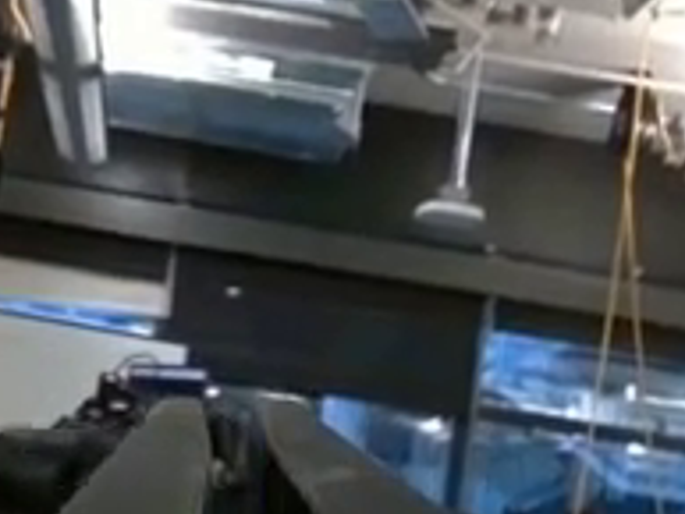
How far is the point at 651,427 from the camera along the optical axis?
4878 mm

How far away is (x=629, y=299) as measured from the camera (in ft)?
16.278

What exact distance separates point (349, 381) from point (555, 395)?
821 mm

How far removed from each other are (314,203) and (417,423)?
987mm

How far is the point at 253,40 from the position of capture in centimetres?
396.6

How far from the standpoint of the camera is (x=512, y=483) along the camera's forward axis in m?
4.759

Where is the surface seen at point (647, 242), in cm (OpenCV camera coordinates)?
(121.2, -5.8, 502.6)

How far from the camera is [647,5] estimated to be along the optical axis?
149.15 inches

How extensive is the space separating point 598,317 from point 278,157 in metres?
1.448

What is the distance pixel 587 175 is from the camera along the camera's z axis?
16.687 ft

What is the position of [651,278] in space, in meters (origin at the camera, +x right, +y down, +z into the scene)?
(1.219, 0.087, 4.997)

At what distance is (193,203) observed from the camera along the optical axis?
4.818m

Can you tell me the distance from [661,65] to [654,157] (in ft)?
2.681

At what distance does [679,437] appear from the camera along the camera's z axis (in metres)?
4.883

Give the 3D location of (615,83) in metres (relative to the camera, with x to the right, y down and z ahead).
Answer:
(0.986, -0.646, 4.559)

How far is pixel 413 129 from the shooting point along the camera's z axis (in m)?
5.021
